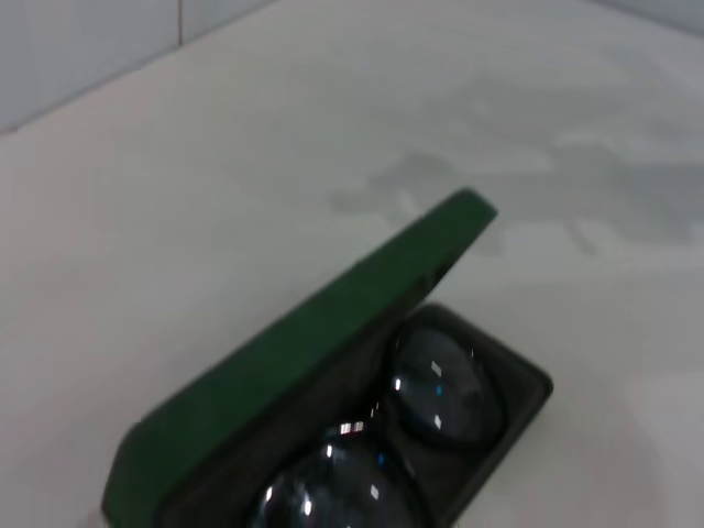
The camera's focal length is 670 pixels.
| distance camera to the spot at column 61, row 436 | 23.6 cm |
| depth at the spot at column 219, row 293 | 29.9 cm |
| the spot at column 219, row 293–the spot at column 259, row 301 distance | 1.8 cm |
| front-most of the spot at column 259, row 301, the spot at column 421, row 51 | The spot at column 259, row 301 |
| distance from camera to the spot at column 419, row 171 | 40.1 cm |
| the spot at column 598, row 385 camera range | 29.9 cm |
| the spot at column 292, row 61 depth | 47.3 cm |
